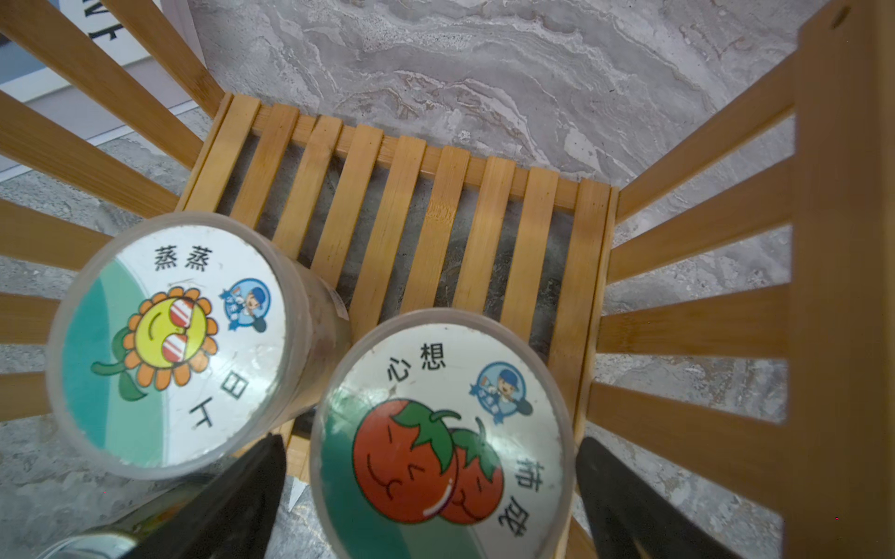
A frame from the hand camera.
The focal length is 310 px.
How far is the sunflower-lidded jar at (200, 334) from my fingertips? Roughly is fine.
8 centimeters
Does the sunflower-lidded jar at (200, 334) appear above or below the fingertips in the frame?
above
